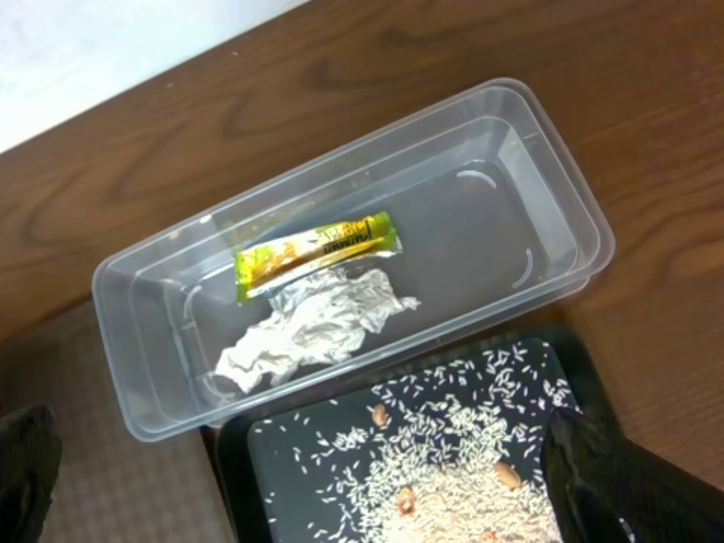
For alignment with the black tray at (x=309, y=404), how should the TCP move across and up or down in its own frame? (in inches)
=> right 0.4; down 7.6
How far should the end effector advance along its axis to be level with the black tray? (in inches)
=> 9.5
